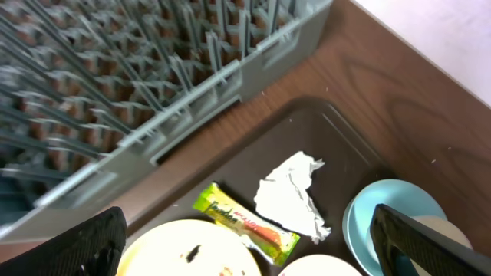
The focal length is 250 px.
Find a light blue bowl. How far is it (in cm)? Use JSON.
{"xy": [394, 192], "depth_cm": 29.9}
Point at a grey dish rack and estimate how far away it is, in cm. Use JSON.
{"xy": [125, 69], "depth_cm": 37.5}
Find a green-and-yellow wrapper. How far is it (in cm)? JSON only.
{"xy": [273, 240], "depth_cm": 31.7}
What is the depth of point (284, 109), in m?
0.374
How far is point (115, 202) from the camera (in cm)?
33.6
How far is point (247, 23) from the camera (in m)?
0.325
